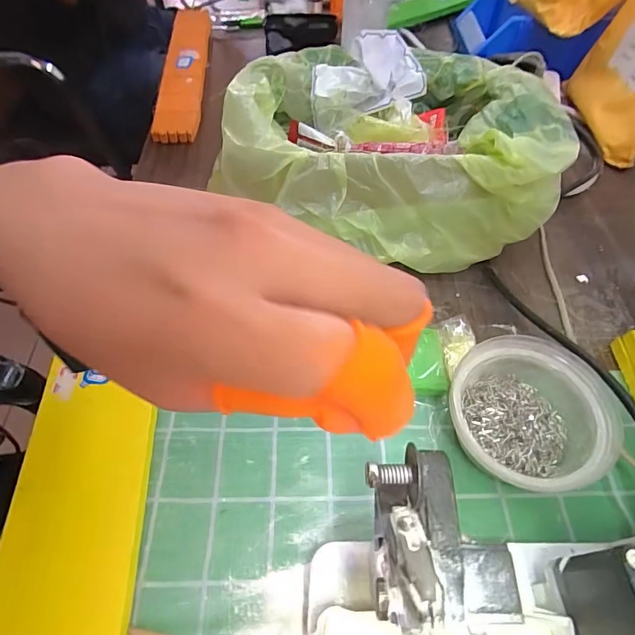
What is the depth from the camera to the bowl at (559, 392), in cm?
28.4
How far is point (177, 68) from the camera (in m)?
0.605
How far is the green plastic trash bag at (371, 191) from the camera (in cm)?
38.8
